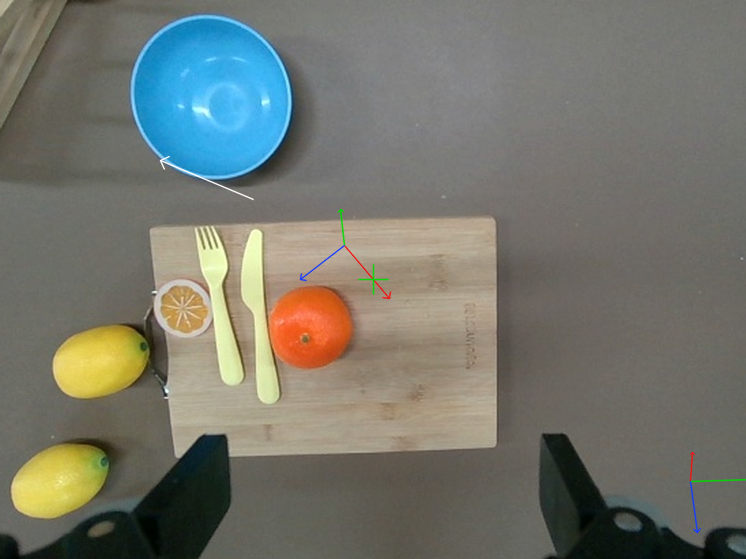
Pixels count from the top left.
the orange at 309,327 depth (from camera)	46 centimeters
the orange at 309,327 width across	7 centimeters
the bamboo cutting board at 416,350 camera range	52 centimeters
